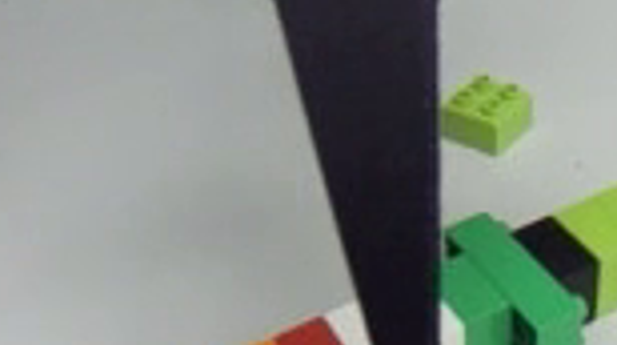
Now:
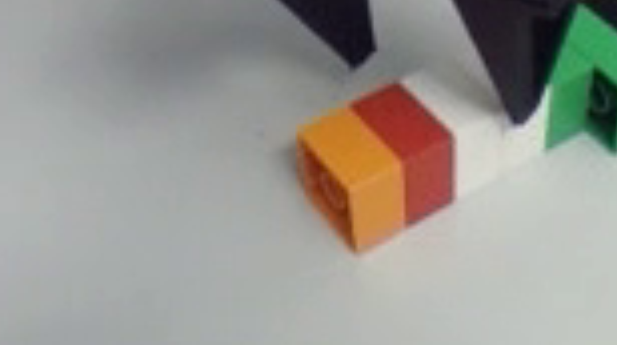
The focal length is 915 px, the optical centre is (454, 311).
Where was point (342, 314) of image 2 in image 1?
out of view
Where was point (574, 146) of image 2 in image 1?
out of view
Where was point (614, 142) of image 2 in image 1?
out of view
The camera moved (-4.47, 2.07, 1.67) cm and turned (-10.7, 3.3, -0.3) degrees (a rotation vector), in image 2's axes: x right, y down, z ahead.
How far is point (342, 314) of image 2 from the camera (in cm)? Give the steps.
Match in image 1: out of view, so can't triangulate
Depth ≈ 27.7 cm
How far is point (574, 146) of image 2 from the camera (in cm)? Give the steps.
Match in image 1: out of view, so can't triangulate
Depth ≈ 31.5 cm
